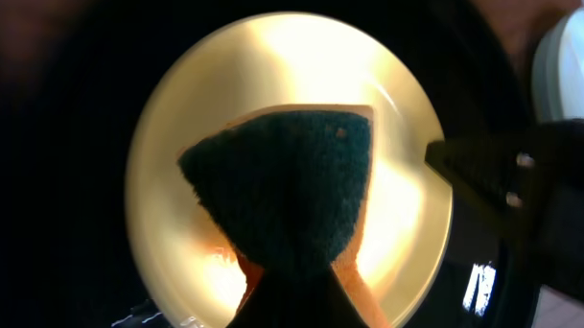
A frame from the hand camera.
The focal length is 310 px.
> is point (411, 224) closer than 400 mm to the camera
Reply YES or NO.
YES
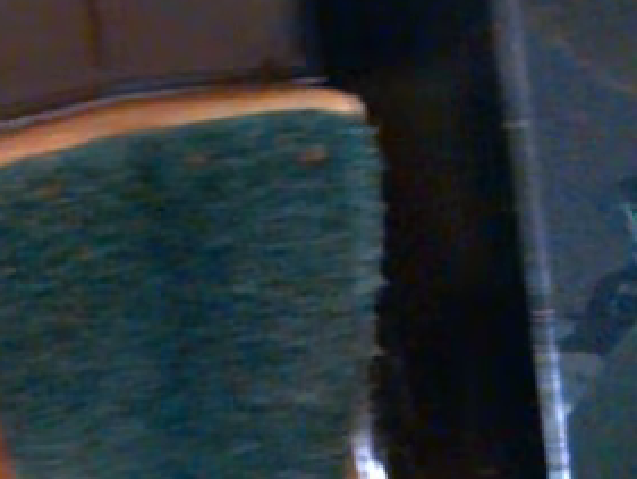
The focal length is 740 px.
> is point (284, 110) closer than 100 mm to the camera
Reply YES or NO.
YES
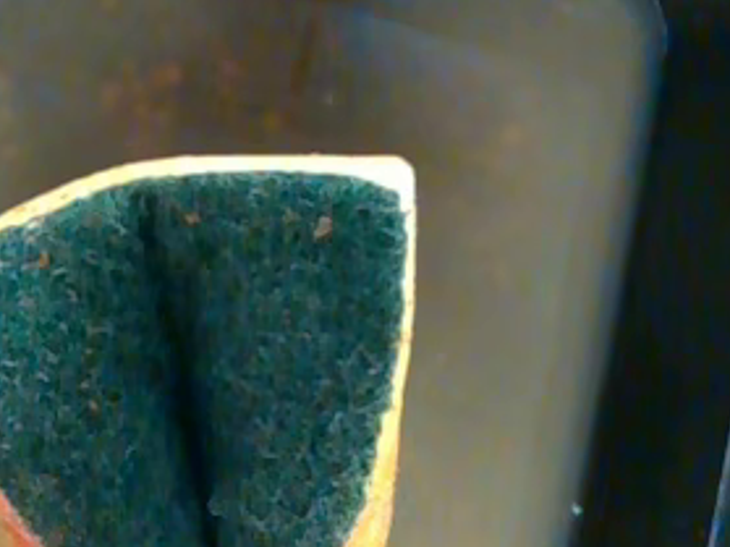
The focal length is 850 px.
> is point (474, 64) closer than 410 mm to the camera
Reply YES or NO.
YES
